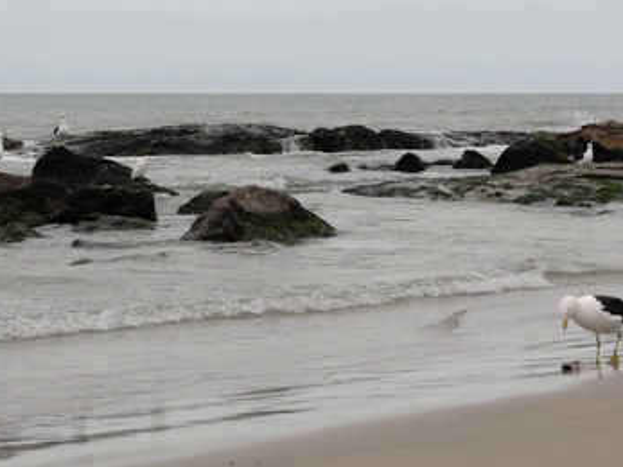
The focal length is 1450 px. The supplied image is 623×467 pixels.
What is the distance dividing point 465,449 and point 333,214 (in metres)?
16.7

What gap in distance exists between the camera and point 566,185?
26.6 m

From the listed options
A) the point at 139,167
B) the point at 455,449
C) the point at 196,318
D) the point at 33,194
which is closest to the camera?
the point at 455,449

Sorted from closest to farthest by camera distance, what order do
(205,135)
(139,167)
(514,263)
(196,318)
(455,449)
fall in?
(455,449) → (196,318) → (514,263) → (139,167) → (205,135)

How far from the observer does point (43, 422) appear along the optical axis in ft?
29.2

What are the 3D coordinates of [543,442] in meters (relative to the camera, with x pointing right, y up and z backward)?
(1.18, -1.07, -7.33)

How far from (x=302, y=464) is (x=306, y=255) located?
11.1m

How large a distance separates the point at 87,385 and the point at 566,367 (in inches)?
133

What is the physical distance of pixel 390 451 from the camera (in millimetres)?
7286

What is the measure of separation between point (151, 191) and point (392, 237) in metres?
6.10

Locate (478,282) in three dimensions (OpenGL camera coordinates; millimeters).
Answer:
(1819, -539, -15695)

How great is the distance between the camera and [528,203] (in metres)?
25.6

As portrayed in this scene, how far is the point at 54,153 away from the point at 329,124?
5081cm

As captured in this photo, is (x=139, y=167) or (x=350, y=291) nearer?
(x=350, y=291)

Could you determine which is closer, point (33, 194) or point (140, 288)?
point (140, 288)

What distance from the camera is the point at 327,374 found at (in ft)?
33.9

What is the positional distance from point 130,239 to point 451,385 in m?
11.0

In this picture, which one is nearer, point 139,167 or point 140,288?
point 140,288

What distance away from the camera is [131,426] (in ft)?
28.0

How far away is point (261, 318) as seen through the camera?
13789mm

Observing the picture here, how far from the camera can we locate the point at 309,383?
9.93m

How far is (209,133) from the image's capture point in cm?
4552

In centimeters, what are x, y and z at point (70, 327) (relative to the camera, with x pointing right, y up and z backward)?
(-217, -85, -1317)
